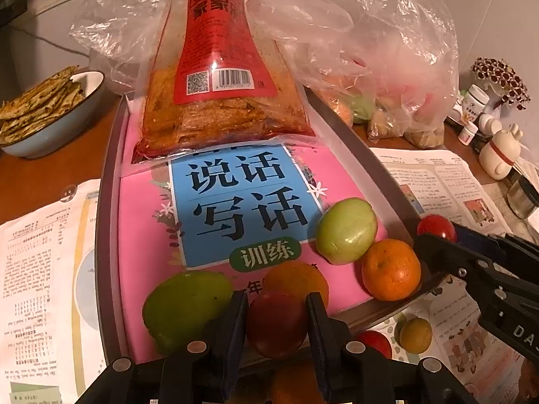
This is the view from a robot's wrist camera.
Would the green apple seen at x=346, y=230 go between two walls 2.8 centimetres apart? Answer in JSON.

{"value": false}

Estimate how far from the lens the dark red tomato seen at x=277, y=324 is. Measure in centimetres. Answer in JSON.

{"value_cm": 10}

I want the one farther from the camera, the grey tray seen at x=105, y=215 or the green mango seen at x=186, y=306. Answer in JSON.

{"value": "grey tray"}

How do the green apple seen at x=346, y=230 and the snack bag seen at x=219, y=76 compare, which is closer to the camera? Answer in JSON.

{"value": "green apple"}

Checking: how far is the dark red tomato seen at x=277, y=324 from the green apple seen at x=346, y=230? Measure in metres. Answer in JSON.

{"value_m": 0.08}

